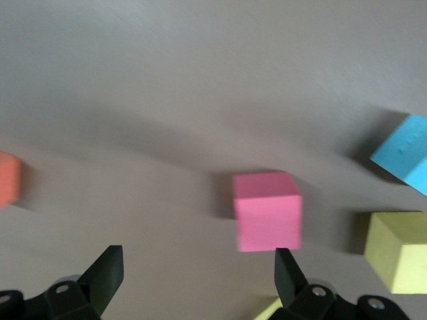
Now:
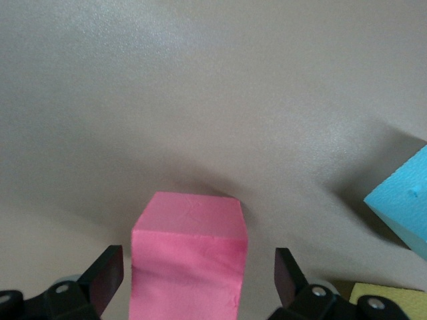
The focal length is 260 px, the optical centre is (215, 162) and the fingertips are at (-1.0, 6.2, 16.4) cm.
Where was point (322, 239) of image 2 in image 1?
[346, 188]
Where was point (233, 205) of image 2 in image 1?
[284, 175]
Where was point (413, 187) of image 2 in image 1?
[400, 147]
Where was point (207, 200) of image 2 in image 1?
[267, 175]
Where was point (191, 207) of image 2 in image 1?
[260, 181]
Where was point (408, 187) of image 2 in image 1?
[397, 147]
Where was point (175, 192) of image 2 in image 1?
[246, 174]
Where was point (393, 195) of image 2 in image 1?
[387, 153]
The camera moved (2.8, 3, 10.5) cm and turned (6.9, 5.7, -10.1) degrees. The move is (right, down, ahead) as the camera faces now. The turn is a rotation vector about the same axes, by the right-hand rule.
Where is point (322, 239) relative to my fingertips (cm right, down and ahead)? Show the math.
Same point in image 1: (346, 188)
Lens distortion: small, but the parallax is too slight for a reliable depth
Depth: about 19.4 cm
Right of the camera = (x - centre x) * depth / focal length = (322 - 215) * 19.4 / 260 = 8.0 cm
Down from the camera = (y - centre y) * depth / focal length = (239 - 162) * 19.4 / 260 = 5.7 cm
From the fingertips = (right, down, depth) - fingertips = (8.0, 5.7, 19.4) - (-1.0, 6.2, 16.4) = (9.0, -0.5, 3.0) cm
Would the fingertips close on that exact spot? no
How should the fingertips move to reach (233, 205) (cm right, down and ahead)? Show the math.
Same point in image 1: (284, 175)
Lens distortion: small
With the camera's turn undone = (284, 175) rotated by (-6.9, -5.7, 10.1) degrees = (252, 216)
Shift in x = 252 - 233 = 19 px
Pixels from centre = 252 - 215 = 37 px
Depth = (focal length * move right - pixels from centre * move ahead) / shift = (260 * 2.8 - 37 * 10.5) / 19 = (728 - 388.5) / 19 = 339.5 / 19 = 17.9 cm
Right of the camera = (x - centre x) * depth / focal length = (233 - 215) * 17.9 / 260 = 1.2 cm
Down from the camera = (y - centre y) * depth / focal length = (205 - 162) * 17.9 / 260 = 3.0 cm
From the fingertips = (right, down, depth) - fingertips = (1.2, 3.0, 17.9) - (-1.0, 6.2, 16.4) = (2.2, -3.2, 1.5) cm
Would the fingertips close on that exact spot? no
